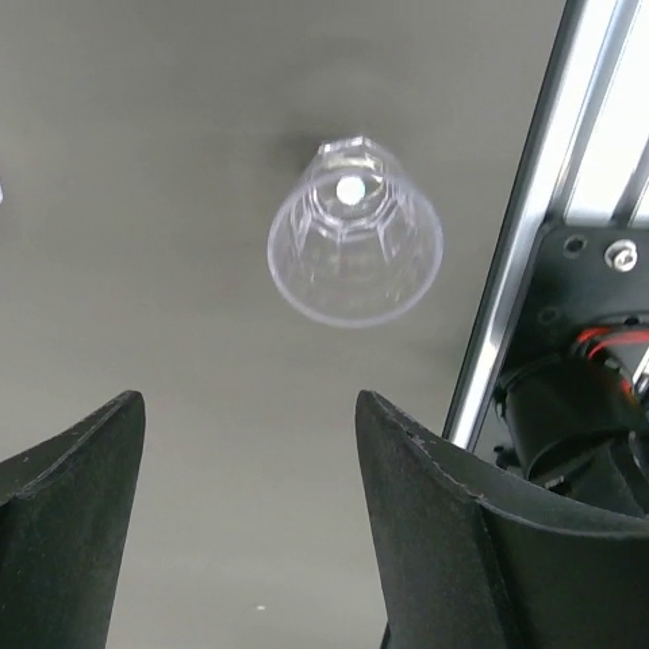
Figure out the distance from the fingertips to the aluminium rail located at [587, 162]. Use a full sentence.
The aluminium rail located at [587, 162] is located 196 mm from the end effector's fingertips.
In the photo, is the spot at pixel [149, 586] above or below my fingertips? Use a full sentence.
In the photo, the spot at pixel [149, 586] is below the fingertips.
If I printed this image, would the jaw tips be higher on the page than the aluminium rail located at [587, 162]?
No.
